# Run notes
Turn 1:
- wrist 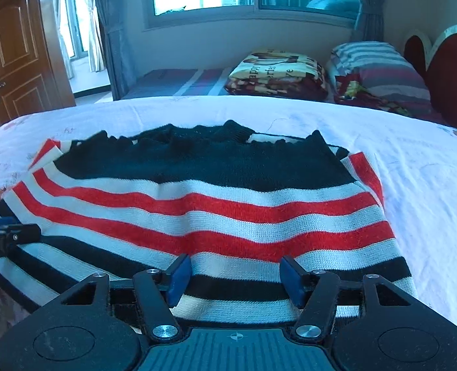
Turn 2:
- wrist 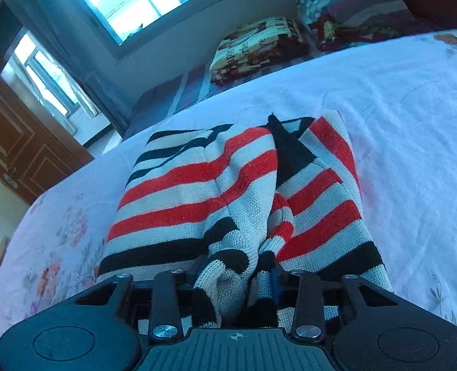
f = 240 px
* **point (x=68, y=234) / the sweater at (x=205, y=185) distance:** 397 mm
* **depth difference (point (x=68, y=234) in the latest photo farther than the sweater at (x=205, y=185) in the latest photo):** 231 mm
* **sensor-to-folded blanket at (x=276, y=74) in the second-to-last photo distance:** 1073 mm
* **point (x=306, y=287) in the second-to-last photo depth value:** 92 mm
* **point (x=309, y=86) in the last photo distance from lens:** 321 mm
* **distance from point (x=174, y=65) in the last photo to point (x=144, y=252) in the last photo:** 1829 mm
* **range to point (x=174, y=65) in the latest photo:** 1671 mm
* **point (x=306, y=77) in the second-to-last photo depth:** 1038 mm
